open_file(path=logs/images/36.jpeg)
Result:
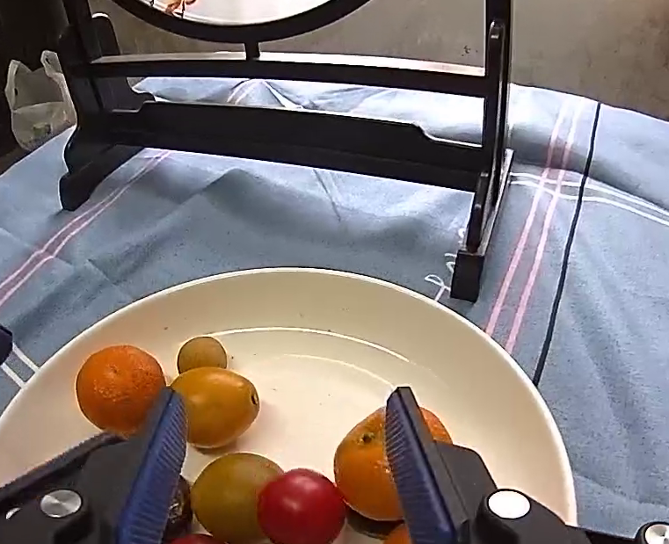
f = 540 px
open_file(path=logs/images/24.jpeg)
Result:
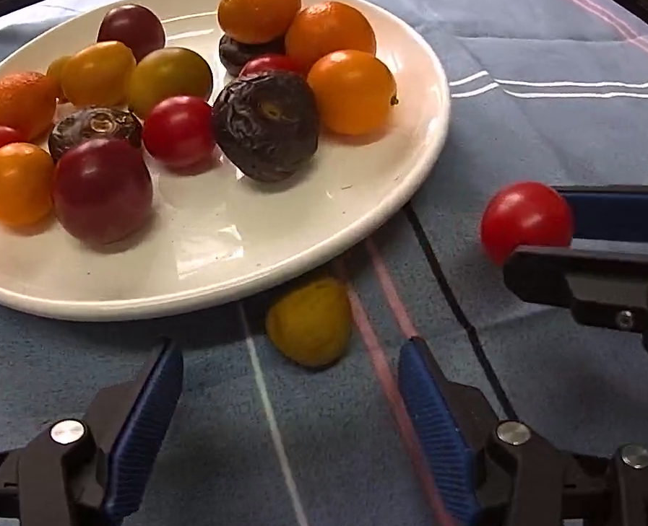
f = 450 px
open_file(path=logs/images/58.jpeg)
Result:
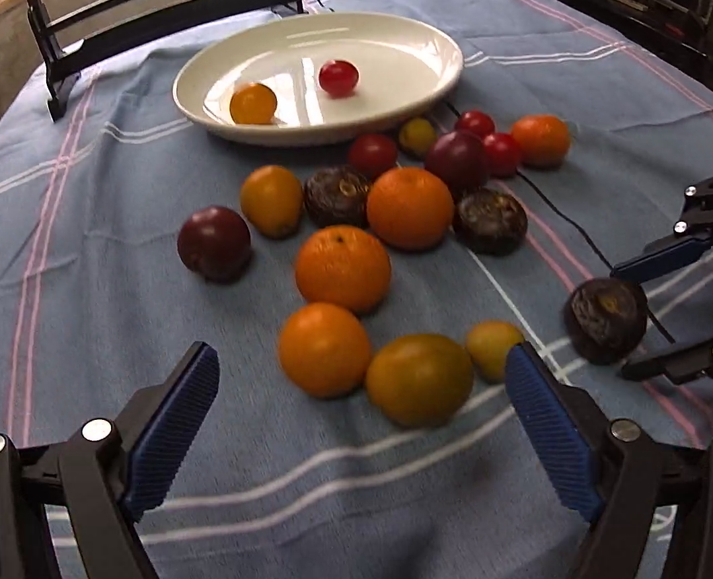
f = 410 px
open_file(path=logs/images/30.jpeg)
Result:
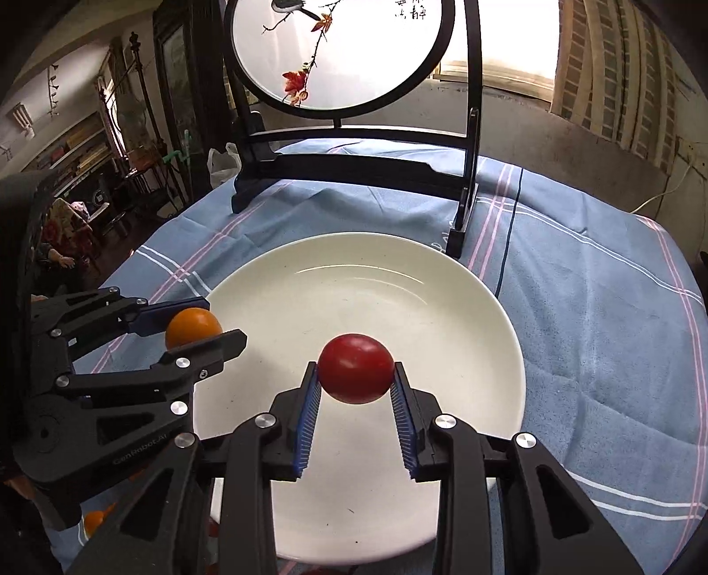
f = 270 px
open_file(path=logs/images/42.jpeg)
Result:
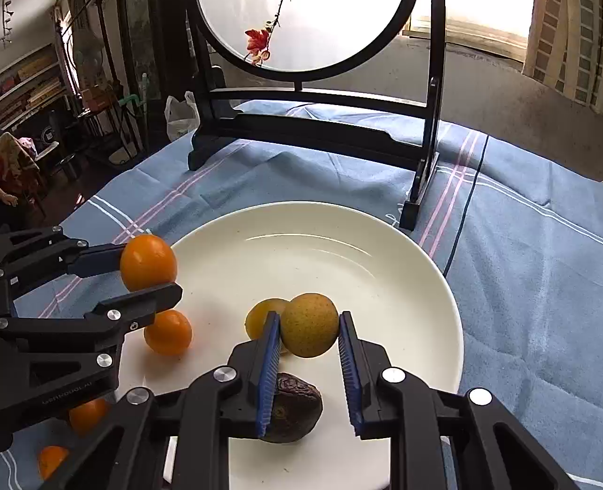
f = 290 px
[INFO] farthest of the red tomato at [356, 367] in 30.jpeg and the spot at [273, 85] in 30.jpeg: The spot at [273, 85] in 30.jpeg.
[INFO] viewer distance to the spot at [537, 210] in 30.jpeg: 31.4 cm.
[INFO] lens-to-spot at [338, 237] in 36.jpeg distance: 36.9 cm.
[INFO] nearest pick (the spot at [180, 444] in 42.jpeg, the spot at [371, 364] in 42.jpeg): The spot at [180, 444] in 42.jpeg.
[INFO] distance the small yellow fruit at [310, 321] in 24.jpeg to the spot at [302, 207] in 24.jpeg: 5.8 cm.
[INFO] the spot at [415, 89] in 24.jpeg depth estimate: 19.0 cm.
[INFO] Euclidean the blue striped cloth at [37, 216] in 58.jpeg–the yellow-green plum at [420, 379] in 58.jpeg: 31.5 cm.
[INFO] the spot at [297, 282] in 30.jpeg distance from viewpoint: 24.8 cm.
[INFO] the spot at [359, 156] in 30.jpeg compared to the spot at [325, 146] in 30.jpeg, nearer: The spot at [359, 156] in 30.jpeg.
